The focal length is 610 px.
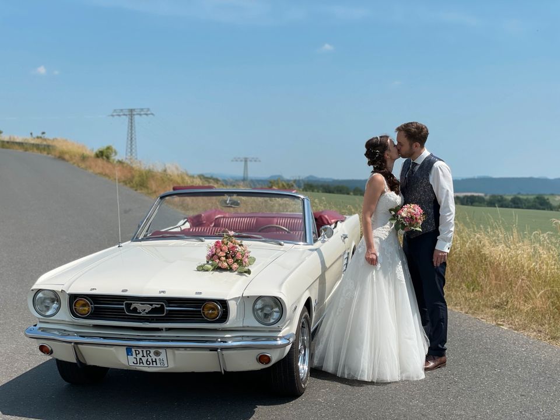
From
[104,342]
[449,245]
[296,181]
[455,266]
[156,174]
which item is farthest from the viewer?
[156,174]

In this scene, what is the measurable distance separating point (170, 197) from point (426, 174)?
98.9 inches

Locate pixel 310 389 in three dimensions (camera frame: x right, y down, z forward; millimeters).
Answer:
(223, 1329, 4500)

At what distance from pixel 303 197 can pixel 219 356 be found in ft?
7.37

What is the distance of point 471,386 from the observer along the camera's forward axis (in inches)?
182

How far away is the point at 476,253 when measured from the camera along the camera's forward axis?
8500 millimetres

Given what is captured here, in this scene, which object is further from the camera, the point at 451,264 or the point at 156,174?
the point at 156,174

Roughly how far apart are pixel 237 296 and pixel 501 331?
11.8ft

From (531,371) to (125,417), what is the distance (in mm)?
3239

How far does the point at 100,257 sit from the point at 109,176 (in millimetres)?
22323

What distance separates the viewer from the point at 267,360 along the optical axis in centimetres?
390

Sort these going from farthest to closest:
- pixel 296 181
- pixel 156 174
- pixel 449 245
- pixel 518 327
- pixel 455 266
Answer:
1. pixel 156 174
2. pixel 296 181
3. pixel 455 266
4. pixel 518 327
5. pixel 449 245

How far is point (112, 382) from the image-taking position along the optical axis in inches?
186

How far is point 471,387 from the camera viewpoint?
4598mm

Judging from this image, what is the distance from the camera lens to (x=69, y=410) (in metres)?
4.12

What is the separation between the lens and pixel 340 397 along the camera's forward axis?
171 inches

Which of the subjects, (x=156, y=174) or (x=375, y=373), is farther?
(x=156, y=174)

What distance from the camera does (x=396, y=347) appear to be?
4.74 m

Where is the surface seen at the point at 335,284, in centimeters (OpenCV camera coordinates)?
(54, 72, 591)

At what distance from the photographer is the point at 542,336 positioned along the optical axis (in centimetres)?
611

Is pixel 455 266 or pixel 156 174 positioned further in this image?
pixel 156 174

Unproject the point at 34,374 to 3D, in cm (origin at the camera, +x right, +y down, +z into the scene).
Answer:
(-195, 131, 483)

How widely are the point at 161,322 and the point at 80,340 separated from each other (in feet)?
1.81
